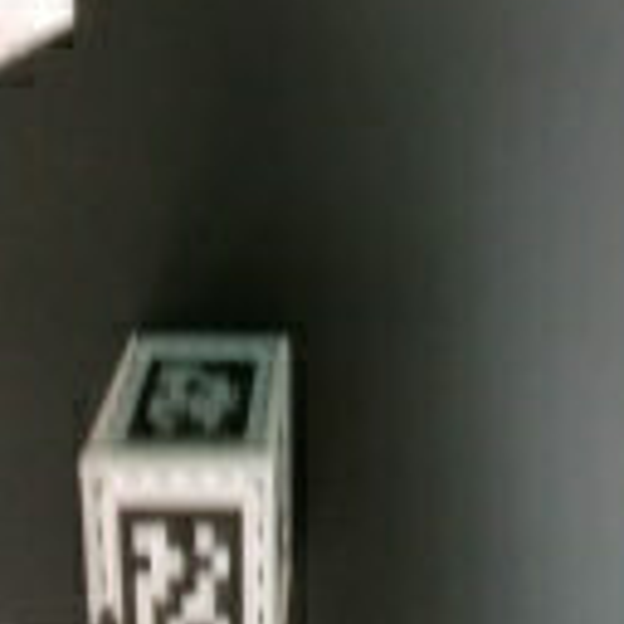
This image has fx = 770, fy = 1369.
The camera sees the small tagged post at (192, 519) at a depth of 13.0 cm.
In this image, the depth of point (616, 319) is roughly 15.1 cm.
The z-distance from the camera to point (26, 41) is 14.6 cm.
